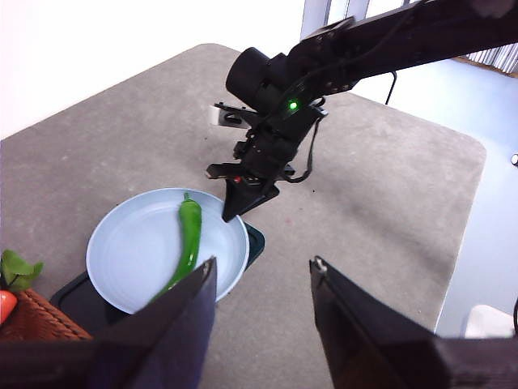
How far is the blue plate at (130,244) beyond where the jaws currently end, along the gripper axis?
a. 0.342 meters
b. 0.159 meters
a
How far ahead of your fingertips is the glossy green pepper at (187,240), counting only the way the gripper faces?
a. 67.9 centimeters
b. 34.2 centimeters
b
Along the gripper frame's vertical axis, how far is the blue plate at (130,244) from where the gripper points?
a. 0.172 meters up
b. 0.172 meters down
b
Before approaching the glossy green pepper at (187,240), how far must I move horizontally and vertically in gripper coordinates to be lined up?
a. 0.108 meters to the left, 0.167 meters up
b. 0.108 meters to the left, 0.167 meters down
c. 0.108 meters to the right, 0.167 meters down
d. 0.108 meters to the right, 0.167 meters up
b
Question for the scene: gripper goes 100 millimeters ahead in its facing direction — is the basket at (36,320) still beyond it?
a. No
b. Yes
b
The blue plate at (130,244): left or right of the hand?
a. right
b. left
b
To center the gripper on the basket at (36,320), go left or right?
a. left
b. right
a
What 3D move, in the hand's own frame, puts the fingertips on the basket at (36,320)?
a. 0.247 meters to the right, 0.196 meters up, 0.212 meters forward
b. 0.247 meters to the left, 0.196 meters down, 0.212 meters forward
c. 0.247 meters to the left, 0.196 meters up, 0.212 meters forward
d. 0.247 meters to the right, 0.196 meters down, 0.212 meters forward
b
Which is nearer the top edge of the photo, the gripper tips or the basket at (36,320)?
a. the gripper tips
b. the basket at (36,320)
a
